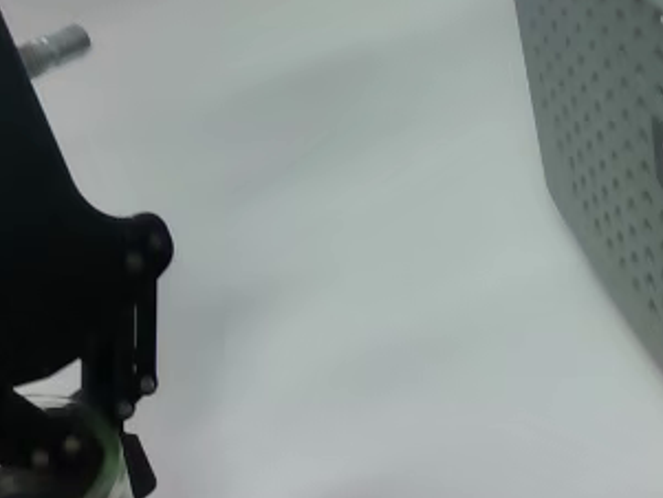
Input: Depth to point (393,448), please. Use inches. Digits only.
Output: 16
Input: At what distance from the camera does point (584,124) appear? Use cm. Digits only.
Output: 39
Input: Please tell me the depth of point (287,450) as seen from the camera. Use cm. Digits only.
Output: 42
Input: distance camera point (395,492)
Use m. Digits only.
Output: 0.40
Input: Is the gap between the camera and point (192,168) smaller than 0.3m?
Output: no
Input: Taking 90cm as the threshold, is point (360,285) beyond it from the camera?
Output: no
